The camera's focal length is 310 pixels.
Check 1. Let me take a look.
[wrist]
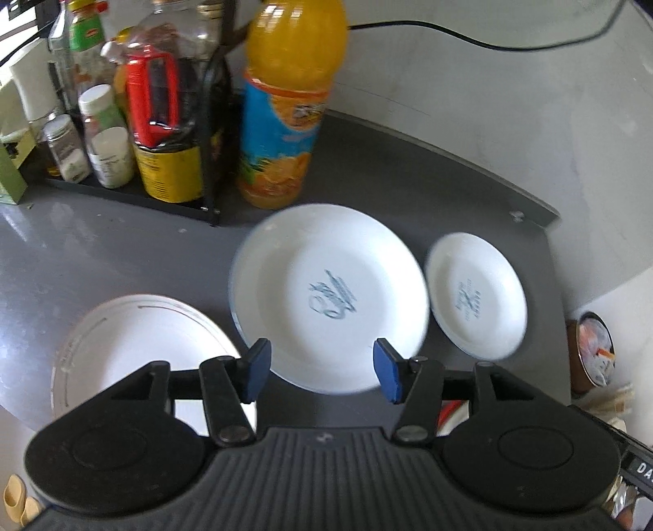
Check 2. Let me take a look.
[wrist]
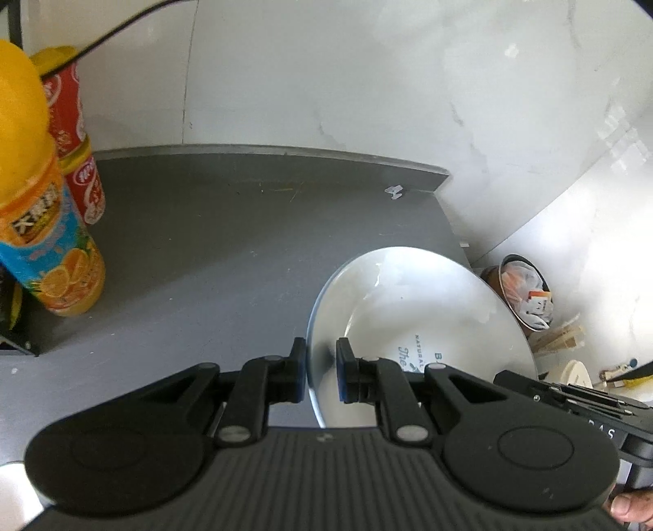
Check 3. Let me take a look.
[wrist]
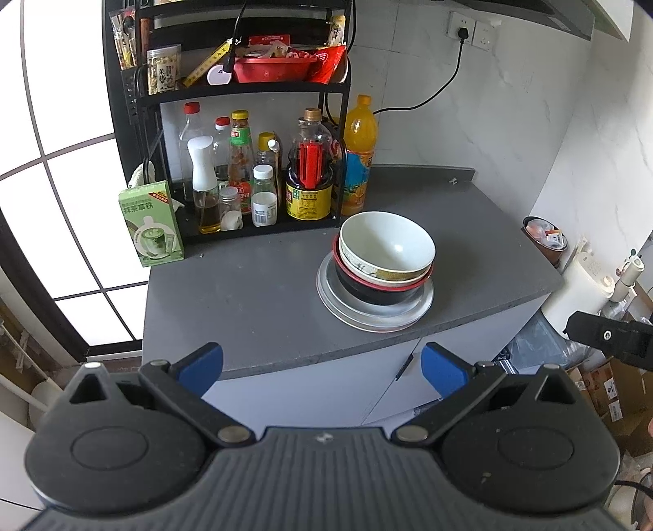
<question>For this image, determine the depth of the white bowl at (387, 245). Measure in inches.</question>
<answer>20.7 inches</answer>
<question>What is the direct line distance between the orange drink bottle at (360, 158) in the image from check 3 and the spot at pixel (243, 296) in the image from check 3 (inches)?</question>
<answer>14.4 inches</answer>
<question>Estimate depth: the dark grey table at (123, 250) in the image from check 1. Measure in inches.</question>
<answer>11.4 inches</answer>
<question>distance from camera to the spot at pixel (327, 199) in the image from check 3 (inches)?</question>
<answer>24.8 inches</answer>
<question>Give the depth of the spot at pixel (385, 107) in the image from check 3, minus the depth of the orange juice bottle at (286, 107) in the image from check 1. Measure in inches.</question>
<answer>19.1 inches</answer>
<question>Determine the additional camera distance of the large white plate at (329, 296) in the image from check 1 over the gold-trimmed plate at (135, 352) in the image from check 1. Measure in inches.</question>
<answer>3.2 inches</answer>
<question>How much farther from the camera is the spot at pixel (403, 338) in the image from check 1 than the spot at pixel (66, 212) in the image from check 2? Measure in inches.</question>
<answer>5.8 inches</answer>
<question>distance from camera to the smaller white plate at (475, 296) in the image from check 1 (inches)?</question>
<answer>14.5 inches</answer>
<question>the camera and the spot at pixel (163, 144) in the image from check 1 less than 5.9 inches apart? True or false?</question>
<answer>False</answer>
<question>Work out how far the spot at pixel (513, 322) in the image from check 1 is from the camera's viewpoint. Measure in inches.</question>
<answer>13.7 inches</answer>
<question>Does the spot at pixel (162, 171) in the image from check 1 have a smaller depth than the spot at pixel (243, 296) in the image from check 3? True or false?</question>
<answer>True</answer>
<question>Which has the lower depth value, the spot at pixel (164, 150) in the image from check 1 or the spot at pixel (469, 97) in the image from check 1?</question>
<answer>The spot at pixel (164, 150) in the image from check 1</answer>
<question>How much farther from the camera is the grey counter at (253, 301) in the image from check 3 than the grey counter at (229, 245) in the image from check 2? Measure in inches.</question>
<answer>7.7 inches</answer>
